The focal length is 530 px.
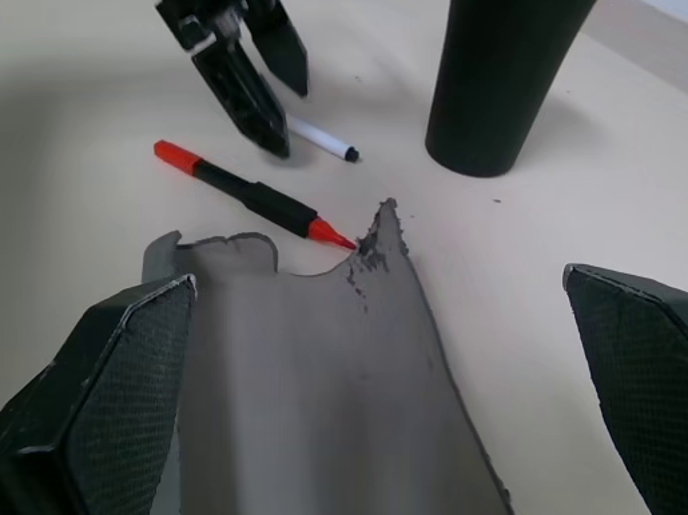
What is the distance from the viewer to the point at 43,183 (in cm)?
27.1

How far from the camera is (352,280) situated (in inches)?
9.14

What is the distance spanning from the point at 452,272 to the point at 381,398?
0.289 feet

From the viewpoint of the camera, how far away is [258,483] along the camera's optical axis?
0.17m

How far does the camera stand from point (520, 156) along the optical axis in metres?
0.35

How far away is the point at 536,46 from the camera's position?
0.26 metres

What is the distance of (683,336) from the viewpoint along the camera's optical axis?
70 millimetres

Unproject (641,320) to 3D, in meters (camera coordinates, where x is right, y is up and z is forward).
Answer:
(0.044, -0.009, 0.078)

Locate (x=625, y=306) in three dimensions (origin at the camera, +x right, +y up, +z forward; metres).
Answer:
(0.044, -0.008, 0.083)

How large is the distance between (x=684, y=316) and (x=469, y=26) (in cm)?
23.6

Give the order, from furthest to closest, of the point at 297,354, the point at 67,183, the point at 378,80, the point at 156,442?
the point at 378,80, the point at 67,183, the point at 297,354, the point at 156,442

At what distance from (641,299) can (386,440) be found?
120 mm

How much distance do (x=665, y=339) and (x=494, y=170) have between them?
0.853ft

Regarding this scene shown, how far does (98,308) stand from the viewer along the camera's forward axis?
75 mm

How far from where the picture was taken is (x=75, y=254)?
0.24 m

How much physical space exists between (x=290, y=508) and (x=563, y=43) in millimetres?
245

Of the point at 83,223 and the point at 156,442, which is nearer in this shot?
the point at 156,442

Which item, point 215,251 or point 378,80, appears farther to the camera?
point 378,80

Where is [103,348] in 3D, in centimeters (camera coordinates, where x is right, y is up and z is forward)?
(-3.1, -1.2, 6.6)

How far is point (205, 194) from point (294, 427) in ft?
0.49

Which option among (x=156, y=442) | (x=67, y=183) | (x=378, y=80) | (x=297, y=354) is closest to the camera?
(x=156, y=442)

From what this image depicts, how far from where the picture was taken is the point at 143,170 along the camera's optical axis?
0.29 metres
